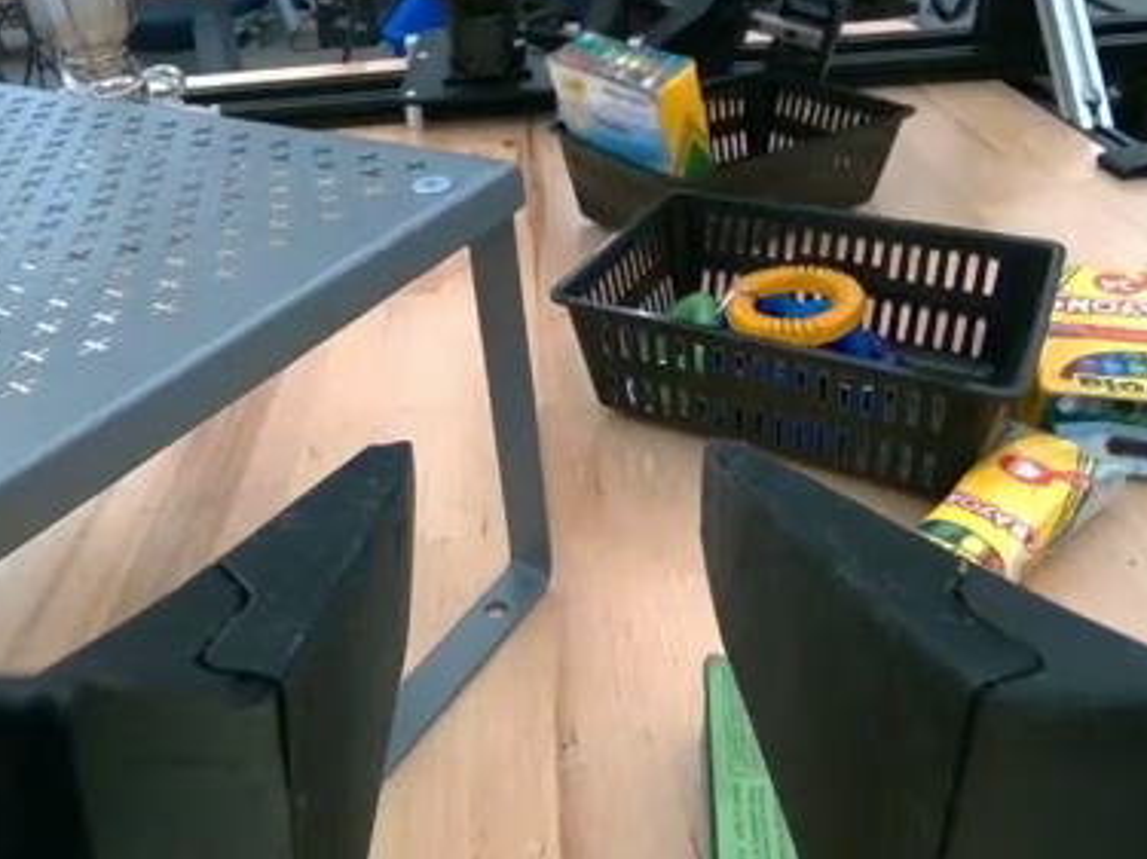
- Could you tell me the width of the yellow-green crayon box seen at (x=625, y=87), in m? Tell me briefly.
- Maybe 0.054 metres.
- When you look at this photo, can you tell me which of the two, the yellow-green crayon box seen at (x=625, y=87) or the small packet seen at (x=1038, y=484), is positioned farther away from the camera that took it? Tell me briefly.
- That's the yellow-green crayon box.
